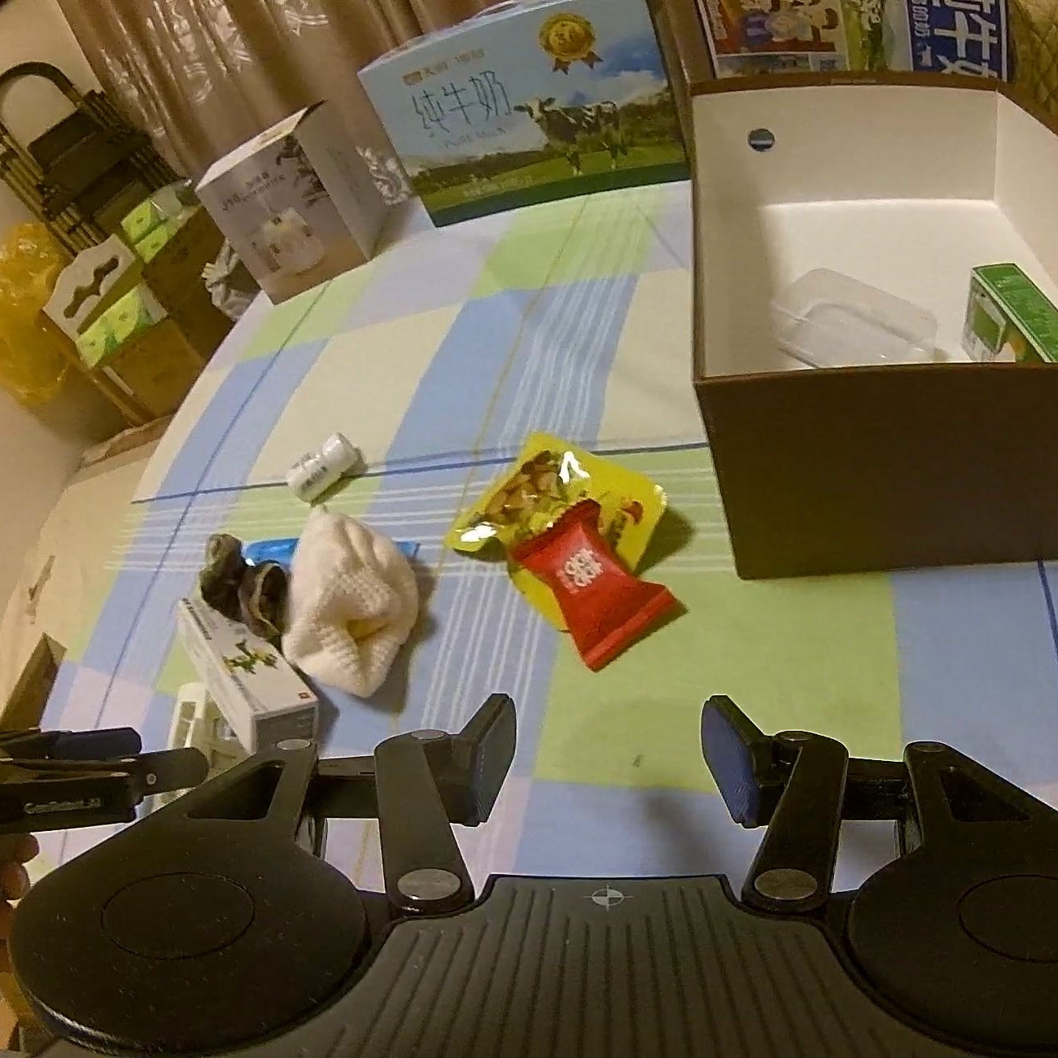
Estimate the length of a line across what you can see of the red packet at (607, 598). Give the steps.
Physical size ≈ 6.2 cm
Edge pixels: (554, 524), (636, 639)
Size in the image = √((636 - 554)² + (639 - 524)²) = 141 px
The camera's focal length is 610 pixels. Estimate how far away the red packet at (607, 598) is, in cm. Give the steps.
Distance from the camera = focal length · physical size / size in the image = 610 · 6.2 / 141 = 26.8 cm
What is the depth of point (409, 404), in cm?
40.0
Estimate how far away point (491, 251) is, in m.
0.49
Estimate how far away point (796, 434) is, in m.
0.18
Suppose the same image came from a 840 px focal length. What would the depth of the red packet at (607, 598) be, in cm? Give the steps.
Distance from the camera = focal length · physical size / size in the image = 840 · 6.2 / 141 = 36.9 cm
